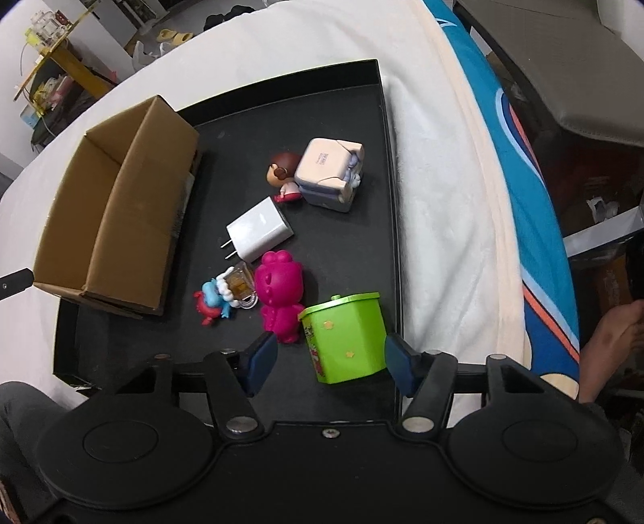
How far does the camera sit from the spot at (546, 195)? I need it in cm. 20.8
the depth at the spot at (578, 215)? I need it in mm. 451
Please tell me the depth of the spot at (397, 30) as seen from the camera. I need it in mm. 304
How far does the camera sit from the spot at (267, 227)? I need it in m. 0.242
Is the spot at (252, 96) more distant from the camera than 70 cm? no
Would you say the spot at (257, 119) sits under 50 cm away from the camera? yes
